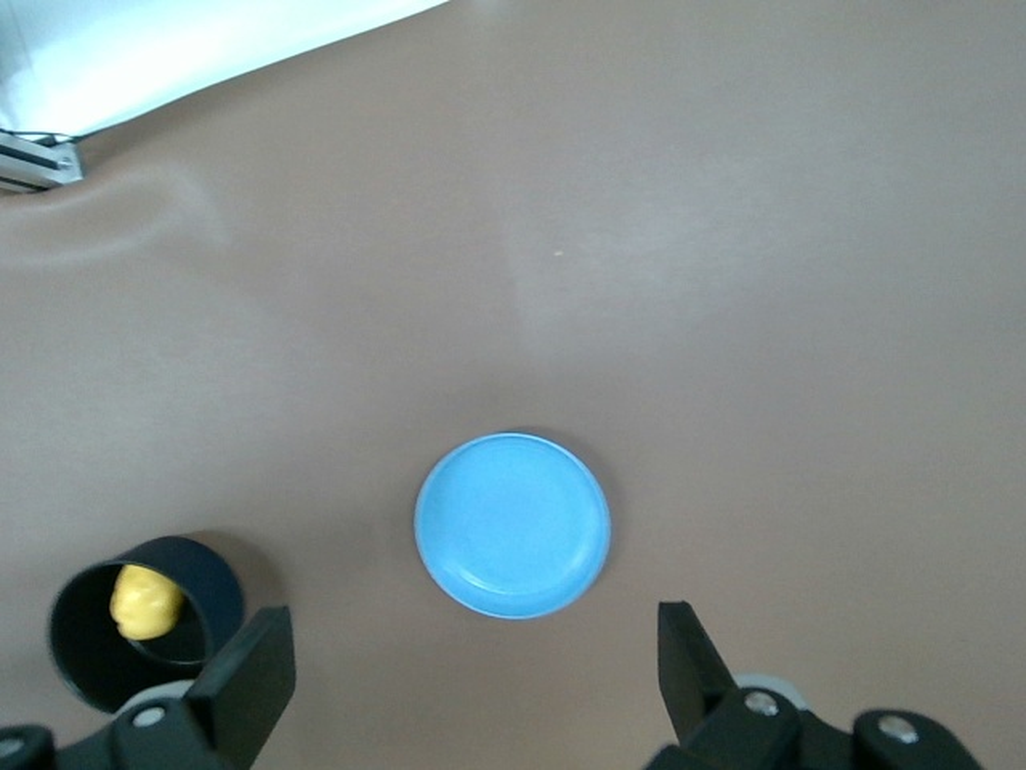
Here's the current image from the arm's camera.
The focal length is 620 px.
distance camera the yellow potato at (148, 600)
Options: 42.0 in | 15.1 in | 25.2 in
25.2 in
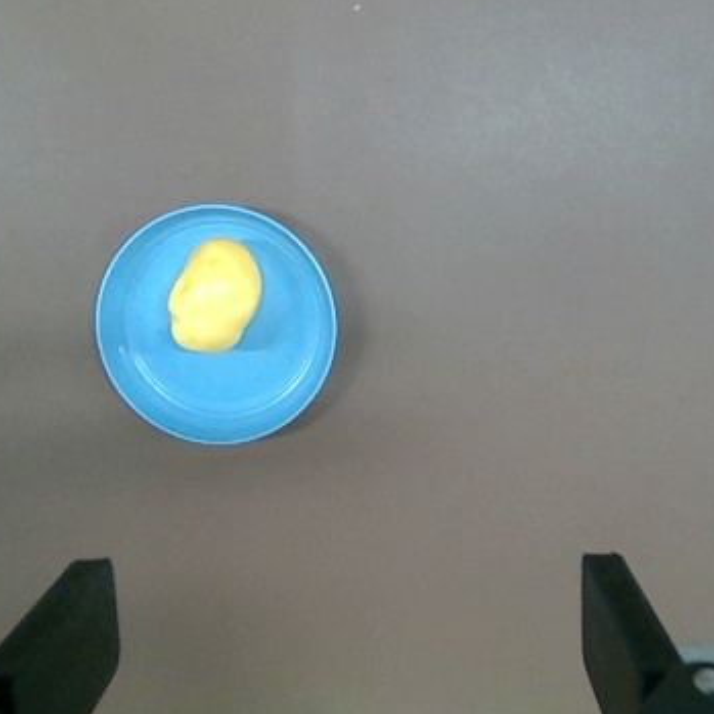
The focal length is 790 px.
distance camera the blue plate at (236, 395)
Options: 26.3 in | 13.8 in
26.3 in
